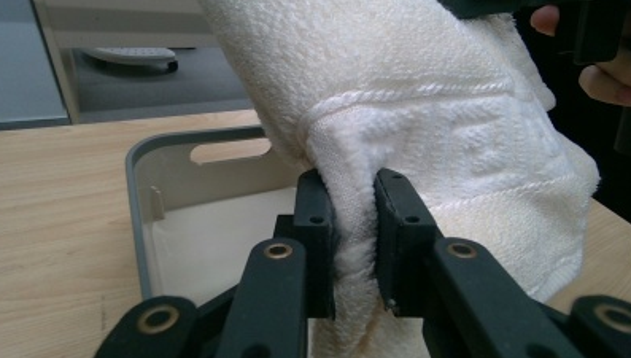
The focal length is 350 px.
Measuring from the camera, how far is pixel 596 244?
1.460ft

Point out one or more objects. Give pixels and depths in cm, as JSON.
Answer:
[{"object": "cloth", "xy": [421, 121], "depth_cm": 11.1}, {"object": "open bin", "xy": [137, 201], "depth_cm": 24.5}]

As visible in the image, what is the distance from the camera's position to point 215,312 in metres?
0.066

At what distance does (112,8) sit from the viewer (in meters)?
1.134

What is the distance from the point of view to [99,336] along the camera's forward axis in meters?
0.252

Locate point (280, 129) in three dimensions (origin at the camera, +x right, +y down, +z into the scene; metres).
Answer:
(-0.010, -0.014, 0.098)

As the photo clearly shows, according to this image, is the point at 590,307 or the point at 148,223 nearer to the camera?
the point at 590,307

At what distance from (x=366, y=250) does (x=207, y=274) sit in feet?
0.813

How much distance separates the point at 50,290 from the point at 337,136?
11.70 inches

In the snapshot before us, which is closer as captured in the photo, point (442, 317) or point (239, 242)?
point (442, 317)

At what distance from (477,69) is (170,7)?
1355 mm

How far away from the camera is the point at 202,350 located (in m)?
0.061

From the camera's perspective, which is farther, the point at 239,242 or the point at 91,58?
the point at 91,58

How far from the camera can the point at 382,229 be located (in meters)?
0.088

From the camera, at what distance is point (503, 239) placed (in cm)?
11.0

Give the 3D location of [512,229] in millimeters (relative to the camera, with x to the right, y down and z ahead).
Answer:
(65, 17, 114)

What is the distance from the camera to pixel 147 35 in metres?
1.238

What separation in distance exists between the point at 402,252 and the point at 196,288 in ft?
0.846
